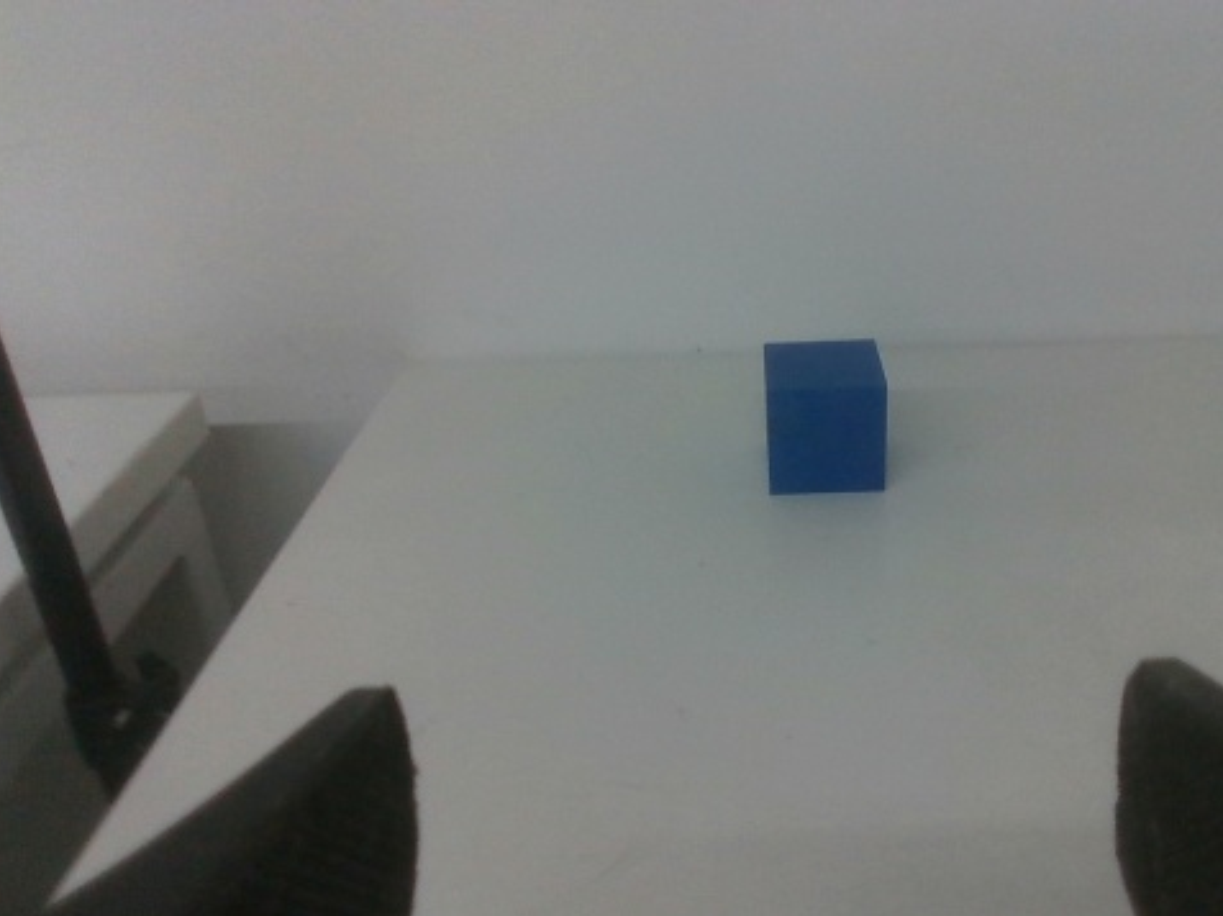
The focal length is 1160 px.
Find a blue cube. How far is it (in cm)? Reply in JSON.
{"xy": [826, 381], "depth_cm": 48.6}
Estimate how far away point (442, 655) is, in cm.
41.5
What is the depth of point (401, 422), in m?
0.60
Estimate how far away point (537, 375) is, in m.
0.64
